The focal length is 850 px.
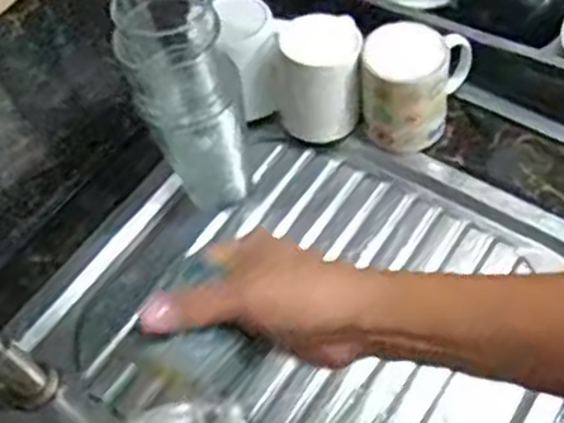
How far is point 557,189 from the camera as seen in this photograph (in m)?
0.772

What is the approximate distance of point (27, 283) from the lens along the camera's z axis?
0.772 m

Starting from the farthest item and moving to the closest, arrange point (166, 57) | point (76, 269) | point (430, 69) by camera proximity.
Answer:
point (76, 269) → point (430, 69) → point (166, 57)

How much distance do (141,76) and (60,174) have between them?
0.532ft

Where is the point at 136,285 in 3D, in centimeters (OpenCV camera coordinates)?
(-12.2, 6.2, 75.1)

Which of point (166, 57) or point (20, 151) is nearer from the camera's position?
point (166, 57)

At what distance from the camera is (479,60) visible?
81.1 cm

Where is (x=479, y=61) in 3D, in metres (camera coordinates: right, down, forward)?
(0.194, -0.148, 0.811)

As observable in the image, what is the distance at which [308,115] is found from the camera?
80.7 centimetres

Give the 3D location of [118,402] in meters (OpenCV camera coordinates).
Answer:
(-0.131, 0.155, 0.727)

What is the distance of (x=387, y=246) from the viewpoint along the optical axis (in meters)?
0.775

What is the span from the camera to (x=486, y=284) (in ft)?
1.630

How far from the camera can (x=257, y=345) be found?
1.747ft

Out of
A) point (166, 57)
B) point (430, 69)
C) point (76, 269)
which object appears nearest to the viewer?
point (166, 57)

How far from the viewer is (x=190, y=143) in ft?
2.404

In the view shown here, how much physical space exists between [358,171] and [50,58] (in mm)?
294

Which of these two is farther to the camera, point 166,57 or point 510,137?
point 510,137

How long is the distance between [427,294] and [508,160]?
0.327 m

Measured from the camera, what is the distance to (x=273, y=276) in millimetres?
522

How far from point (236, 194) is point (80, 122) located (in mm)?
153

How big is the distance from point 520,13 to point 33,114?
458 mm

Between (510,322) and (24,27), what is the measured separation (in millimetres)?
471
